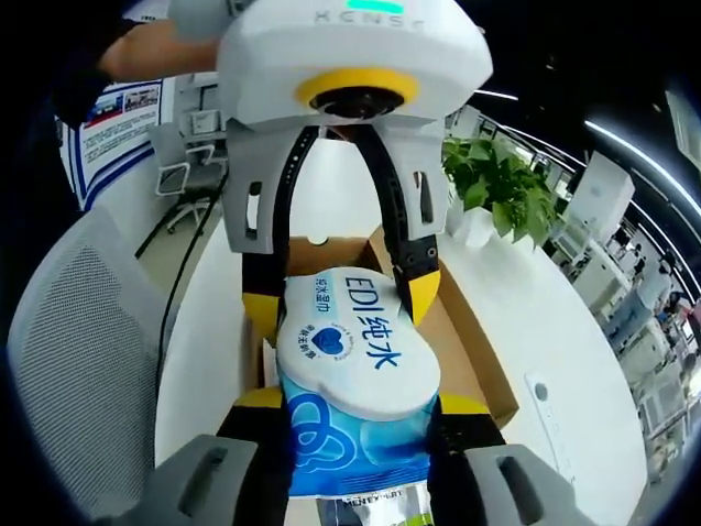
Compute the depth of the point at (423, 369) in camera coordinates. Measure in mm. About 89 mm.
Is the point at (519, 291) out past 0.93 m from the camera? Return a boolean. False
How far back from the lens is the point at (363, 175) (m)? Close to 0.884 m.
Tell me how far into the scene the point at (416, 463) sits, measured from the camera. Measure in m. Close to 0.068 m.
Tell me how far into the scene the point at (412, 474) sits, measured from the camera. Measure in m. Roughly 0.069 m from the viewpoint.
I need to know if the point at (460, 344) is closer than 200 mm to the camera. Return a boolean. False
